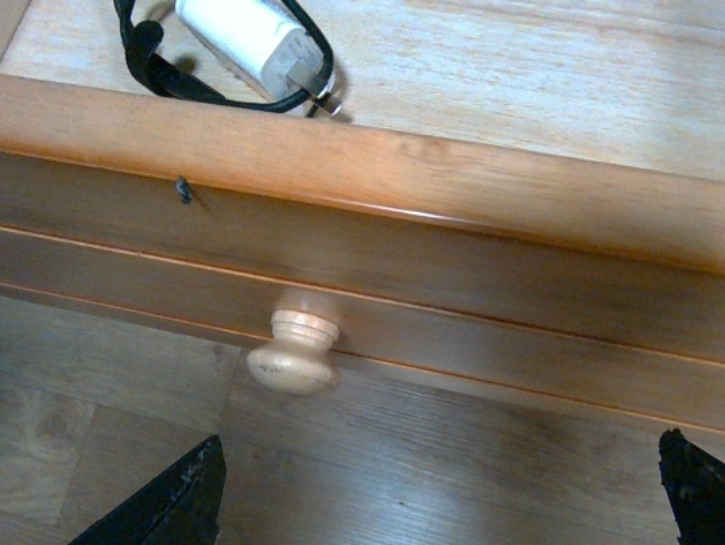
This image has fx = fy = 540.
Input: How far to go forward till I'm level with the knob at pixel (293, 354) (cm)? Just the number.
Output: 3.6
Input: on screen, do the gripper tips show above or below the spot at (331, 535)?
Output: above
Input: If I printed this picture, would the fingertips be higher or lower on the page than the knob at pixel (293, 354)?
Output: lower
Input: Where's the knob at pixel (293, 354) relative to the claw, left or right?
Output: left
